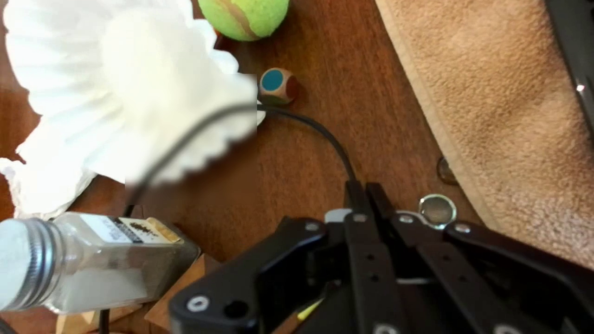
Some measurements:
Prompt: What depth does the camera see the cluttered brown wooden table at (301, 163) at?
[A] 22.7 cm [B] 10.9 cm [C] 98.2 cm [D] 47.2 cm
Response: A

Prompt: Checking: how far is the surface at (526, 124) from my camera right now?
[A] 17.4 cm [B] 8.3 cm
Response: A

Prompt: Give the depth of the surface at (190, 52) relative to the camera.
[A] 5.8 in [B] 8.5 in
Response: B

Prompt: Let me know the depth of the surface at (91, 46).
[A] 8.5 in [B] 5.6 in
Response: A

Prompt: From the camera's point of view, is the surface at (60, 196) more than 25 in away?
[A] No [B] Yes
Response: A

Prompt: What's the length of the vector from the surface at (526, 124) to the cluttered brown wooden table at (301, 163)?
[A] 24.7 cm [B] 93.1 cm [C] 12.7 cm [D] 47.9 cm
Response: C

